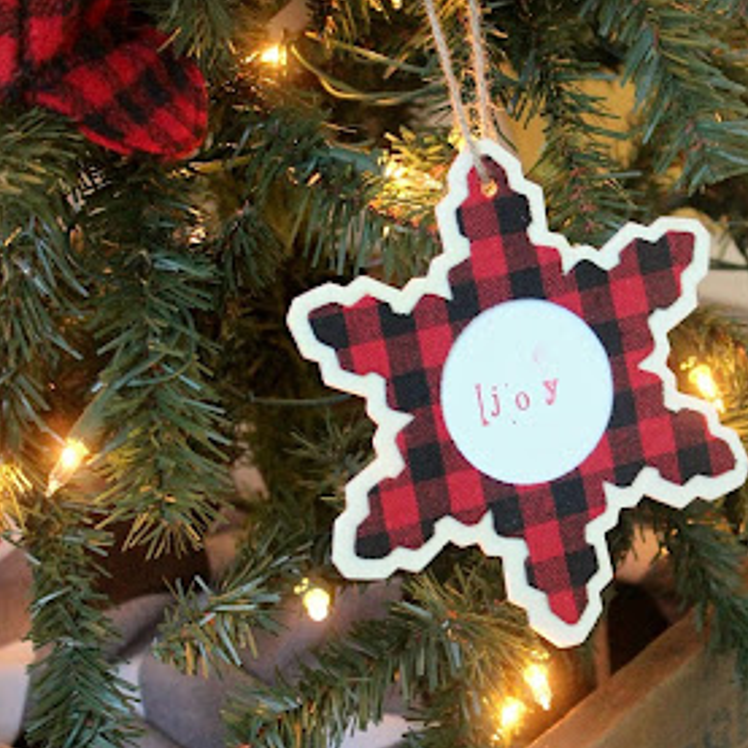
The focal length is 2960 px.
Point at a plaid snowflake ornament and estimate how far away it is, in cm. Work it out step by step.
Position in the image: (517, 392)
Edges: (511, 155), (533, 625)
Size in the image = √((533 - 511)² + (625 - 155)²) = 471 px
Actual size ≈ 11.6 cm
Distance = focal length × actual size / size in the image = 2960 × 11.6 / 471 = 72.9 cm
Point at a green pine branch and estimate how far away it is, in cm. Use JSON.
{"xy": [79, 741], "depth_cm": 78.7}
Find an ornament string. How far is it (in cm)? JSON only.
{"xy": [438, 31], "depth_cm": 74.4}
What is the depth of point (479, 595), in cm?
81.1
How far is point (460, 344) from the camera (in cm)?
72.5
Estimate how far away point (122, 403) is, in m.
0.77
